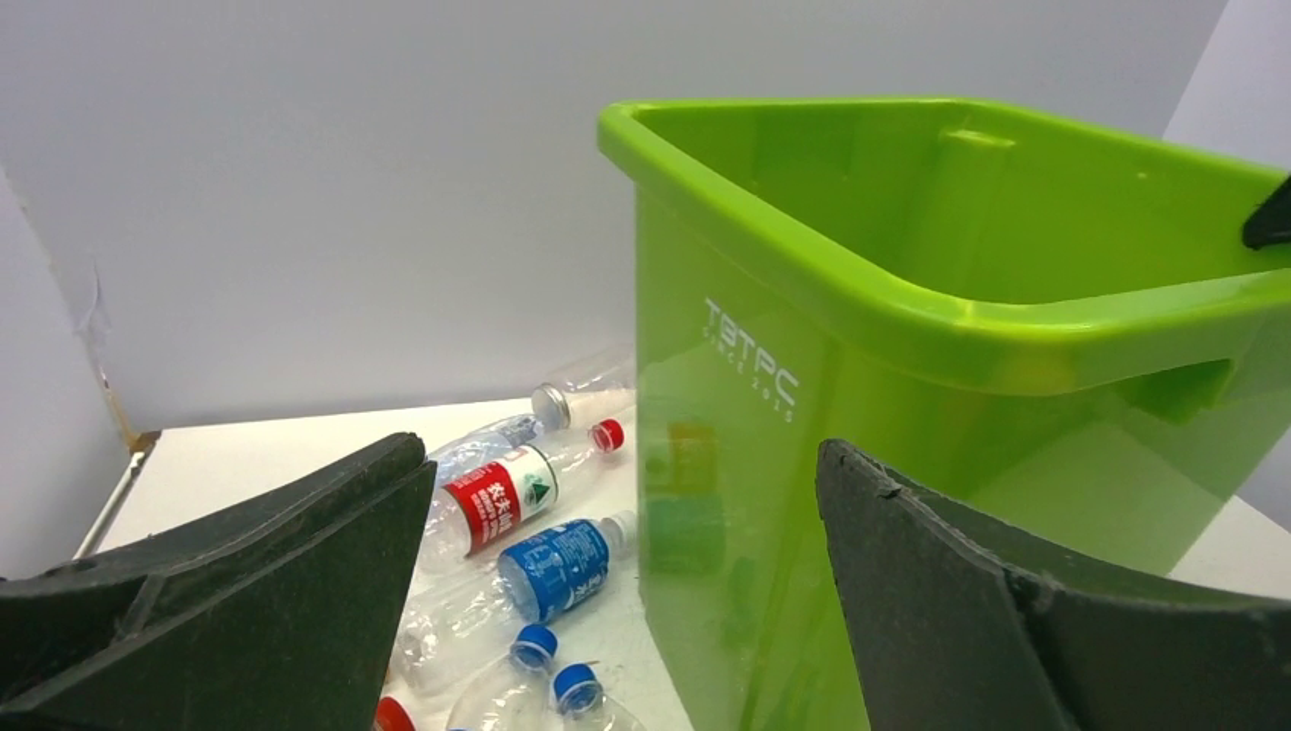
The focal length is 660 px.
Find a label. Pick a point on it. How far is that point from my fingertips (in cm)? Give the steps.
Where the fingertips would meet: at (619, 449), depth: about 14.9 cm
Label: at (504, 491), depth: about 56.6 cm
Ahead = object depth - fingertip depth = 56.6 - 14.9 = 41.7 cm
Right of the fingertips: about -11.3 cm
Down from the fingertips: about 8.4 cm
Total distance = sqrt(ahead^2 + right^2 + down^2) = sqrt(41.7^2 + (-11.3)^2 + 8.4^2) = 44.0 cm
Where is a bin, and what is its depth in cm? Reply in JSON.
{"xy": [1010, 376], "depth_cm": 15.7}
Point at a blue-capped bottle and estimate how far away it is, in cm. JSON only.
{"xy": [576, 693], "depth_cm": 45.4}
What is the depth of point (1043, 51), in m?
0.702
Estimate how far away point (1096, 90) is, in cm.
74.3
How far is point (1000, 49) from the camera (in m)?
0.690
